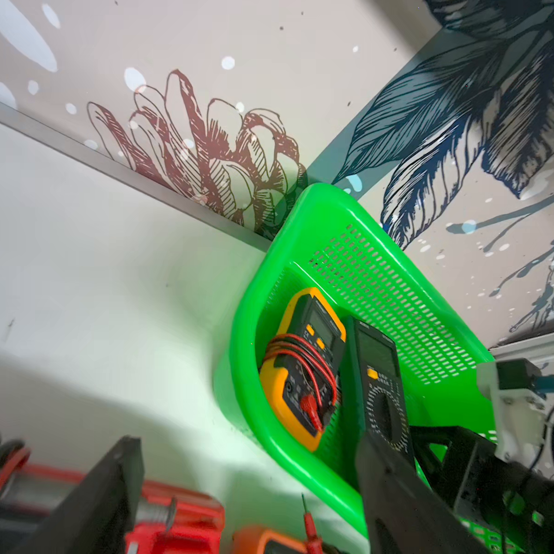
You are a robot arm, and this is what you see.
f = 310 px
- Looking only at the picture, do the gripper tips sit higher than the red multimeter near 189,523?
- yes
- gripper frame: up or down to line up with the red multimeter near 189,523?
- down
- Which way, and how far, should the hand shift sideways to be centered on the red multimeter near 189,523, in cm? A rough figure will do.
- 3 centimeters left
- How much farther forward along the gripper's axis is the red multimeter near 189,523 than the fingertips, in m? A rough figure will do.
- roughly 0.03 meters
